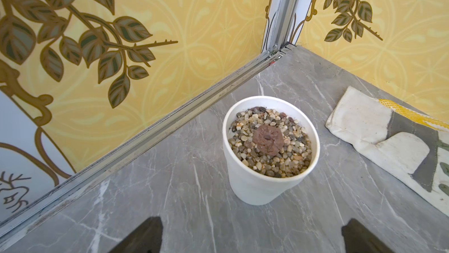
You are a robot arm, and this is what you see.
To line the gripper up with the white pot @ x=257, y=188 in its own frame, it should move 0.8 cm right and 3.4 cm down.
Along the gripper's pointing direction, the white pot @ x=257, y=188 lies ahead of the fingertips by 5.9 cm.
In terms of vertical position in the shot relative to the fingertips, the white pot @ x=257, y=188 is further up.
